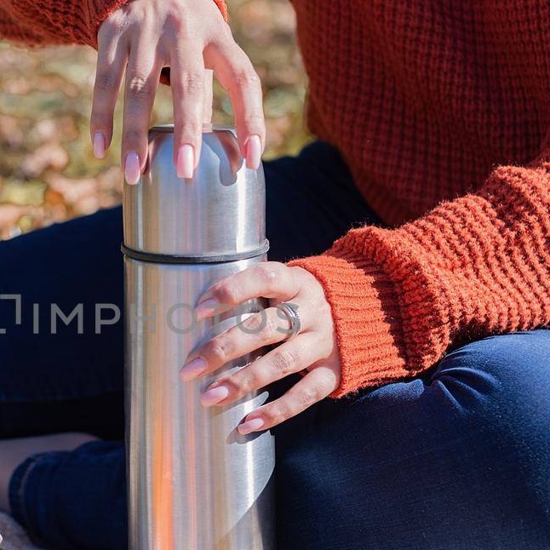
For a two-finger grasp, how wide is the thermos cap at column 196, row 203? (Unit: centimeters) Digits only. 8
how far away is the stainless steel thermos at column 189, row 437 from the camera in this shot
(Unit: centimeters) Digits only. 108
